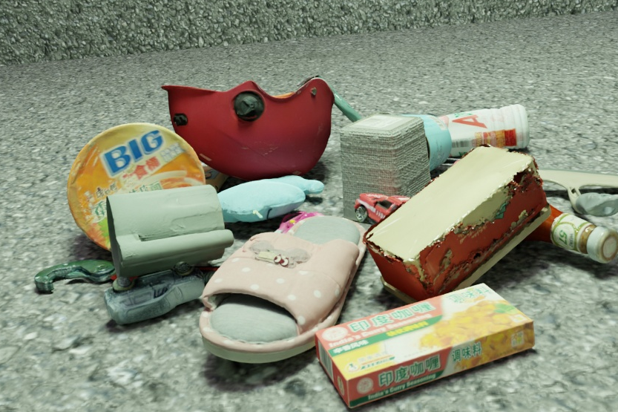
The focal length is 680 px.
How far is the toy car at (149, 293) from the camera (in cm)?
63.6
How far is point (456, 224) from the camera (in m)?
0.596
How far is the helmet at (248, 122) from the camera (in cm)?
95.9
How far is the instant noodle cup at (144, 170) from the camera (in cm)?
81.2
